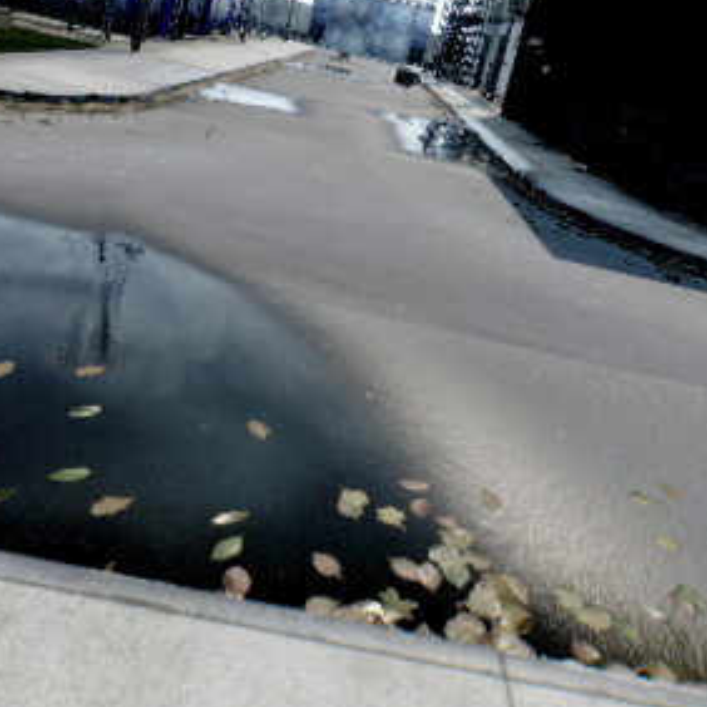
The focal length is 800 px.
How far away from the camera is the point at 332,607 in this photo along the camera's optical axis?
348cm

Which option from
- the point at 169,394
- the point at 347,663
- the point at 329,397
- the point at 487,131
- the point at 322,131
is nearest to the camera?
the point at 347,663

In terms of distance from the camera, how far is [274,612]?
3093mm

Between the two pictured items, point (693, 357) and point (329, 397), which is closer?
point (329, 397)

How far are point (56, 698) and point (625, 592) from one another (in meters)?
2.56

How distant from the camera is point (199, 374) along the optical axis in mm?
5062

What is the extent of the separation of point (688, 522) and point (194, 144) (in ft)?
30.6

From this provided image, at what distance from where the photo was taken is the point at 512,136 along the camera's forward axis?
77.7 feet

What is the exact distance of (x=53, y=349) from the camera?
494 cm

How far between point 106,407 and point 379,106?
22.5 meters

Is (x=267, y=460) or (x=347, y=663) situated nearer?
(x=347, y=663)

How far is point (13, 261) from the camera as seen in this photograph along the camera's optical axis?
6040 millimetres

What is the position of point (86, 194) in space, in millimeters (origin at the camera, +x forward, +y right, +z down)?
(8109, -2709, -1652)

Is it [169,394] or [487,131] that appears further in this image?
[487,131]

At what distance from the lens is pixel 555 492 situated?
4.73m

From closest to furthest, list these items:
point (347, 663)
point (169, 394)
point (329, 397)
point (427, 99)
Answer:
point (347, 663) → point (169, 394) → point (329, 397) → point (427, 99)

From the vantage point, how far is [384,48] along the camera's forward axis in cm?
7303

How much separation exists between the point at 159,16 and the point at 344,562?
28.9 meters

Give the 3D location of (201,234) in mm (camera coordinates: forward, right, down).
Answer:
(7730, -1457, -1184)

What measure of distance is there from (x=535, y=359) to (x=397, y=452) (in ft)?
7.55

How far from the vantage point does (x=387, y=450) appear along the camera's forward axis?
4741mm

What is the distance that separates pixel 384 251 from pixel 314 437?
14.1 feet

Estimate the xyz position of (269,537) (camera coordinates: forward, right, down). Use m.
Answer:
(3.80, -0.36, 0.77)
